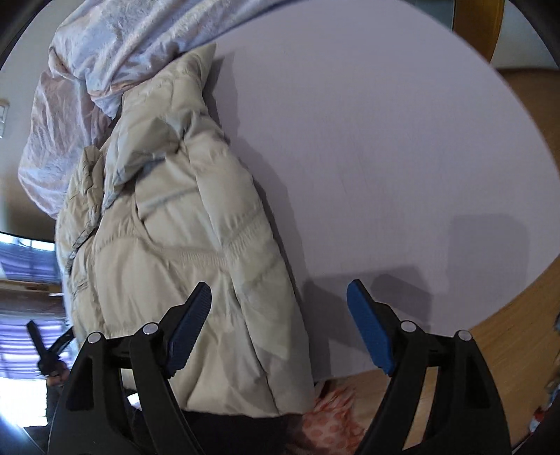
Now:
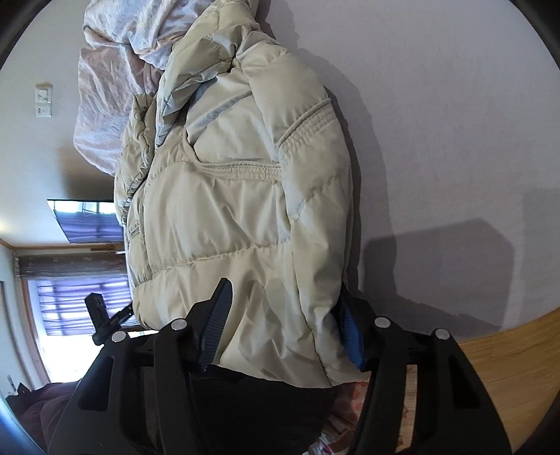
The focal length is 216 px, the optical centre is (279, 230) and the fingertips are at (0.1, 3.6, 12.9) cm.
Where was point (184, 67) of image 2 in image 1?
[138, 145]
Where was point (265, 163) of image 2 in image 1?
[211, 254]
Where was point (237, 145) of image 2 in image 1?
[187, 236]
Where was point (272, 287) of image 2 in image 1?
[227, 345]
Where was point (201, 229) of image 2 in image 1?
[160, 303]
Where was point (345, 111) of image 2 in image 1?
[272, 203]
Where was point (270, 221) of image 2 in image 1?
[218, 297]
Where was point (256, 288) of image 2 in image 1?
[211, 346]
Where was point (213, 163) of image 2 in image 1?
[166, 247]
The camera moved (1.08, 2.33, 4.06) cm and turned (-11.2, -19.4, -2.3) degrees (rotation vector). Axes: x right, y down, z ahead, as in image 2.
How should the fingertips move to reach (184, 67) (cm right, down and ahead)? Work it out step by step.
In image 1: (138, 145)
Lens distortion: too large to triangulate
Depth by eye ≈ 13.5 cm
Right of the camera ≈ -8.3 cm
Down from the camera ≈ -14.3 cm
From the fingertips = (right, down, depth) - fingertips = (-8.3, -14.3, 13.5) - (0.1, 3.6, 12.9) = (-8.4, -17.9, 0.6) cm
Between the fingers? no
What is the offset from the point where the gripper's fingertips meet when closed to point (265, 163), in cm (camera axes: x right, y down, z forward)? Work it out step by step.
In image 1: (211, 254)
Lens distortion: small
Corrected for the turn = (211, 254) rotated by (11.2, 19.4, 2.3) degrees = (286, 210)
Disparity in y = 210 - 163 = 47 px
Pixels from centre = 210 - 230 = -20 px
Depth = (focal length · move down - pixels from centre · move ahead) / disparity = (216 · 2.33 - (-20) · 4.06) / 47 = (503.28 - (-81.2)) / 47 = 584.48 / 47 = 12.4 cm
Right of the camera = (x - centre x) · depth / focal length = (265 - 279) · 12.4 / 216 = -0.8 cm
Down from the camera = (y - centre y) · depth / focal length = (163 - 230) · 12.4 / 216 = -3.8 cm
From the fingertips = (right, down, depth) - fingertips = (-0.8, -3.8, 12.4) - (0.1, 3.6, 12.9) = (-0.9, -7.4, -0.5) cm
Between the fingers? no
